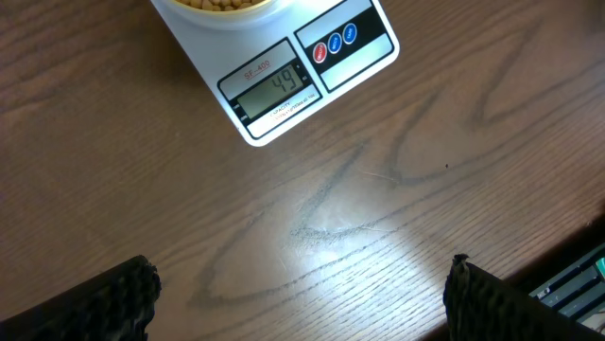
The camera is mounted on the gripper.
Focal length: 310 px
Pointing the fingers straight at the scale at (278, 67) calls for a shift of 2.1 cm to the left and 3.8 cm up.
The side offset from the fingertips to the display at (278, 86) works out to 2.1 cm to the left.
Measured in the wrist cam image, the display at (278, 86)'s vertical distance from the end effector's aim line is 2.4 cm up.
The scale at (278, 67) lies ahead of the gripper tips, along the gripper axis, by 18.5 cm.
